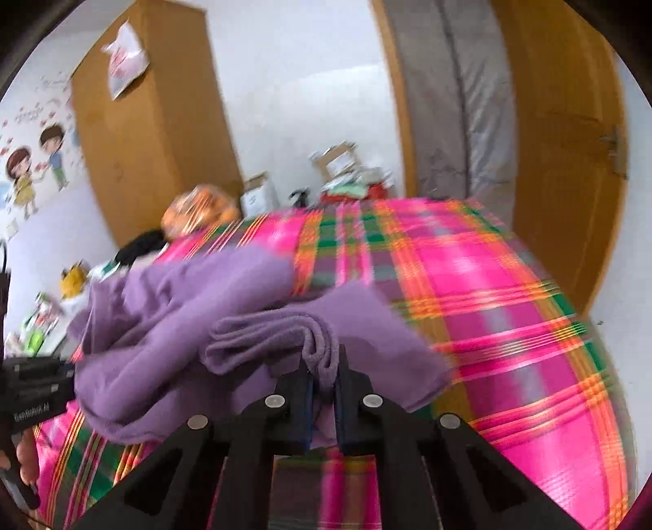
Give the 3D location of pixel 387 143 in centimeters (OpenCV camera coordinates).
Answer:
(33.5, -75.2, 113.0)

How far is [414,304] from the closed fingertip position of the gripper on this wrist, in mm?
146

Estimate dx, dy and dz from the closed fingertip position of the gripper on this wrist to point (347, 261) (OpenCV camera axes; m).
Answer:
(0.031, -0.070, 0.203)

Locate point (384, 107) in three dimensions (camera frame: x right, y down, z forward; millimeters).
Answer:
(309, -914, 1013)

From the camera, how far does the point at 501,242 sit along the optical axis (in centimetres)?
30.4

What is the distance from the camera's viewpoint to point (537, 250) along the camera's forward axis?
3.399 feet

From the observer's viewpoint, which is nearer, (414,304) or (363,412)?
(363,412)

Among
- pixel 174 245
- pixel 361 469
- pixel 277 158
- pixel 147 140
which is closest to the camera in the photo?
pixel 361 469

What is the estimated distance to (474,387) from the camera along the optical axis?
0.506 feet

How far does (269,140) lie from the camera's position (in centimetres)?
124.6

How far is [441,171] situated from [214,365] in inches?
66.10

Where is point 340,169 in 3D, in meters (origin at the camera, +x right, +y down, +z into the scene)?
(0.082, -0.569, 1.127)

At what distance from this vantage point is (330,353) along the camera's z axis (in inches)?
4.21

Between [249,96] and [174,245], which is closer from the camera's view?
[174,245]

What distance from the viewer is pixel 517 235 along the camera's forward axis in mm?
1318

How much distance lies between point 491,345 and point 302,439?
0.193m

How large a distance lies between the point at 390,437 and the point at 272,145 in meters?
1.506

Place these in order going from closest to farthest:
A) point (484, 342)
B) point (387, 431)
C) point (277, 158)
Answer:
point (387, 431), point (484, 342), point (277, 158)

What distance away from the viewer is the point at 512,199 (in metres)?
1.318

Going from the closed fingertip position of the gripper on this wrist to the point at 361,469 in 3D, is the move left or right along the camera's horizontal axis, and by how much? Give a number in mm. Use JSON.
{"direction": "right", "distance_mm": 23}

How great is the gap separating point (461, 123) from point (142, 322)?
175.5cm

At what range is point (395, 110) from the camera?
1007 mm

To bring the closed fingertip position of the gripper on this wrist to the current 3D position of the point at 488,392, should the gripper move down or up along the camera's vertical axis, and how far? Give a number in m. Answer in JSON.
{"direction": "down", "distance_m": 0.044}

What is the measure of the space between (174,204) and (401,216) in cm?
83.6

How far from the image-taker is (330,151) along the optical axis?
114.0cm

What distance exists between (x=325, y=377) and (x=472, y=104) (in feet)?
5.779

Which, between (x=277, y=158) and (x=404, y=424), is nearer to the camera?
(x=404, y=424)
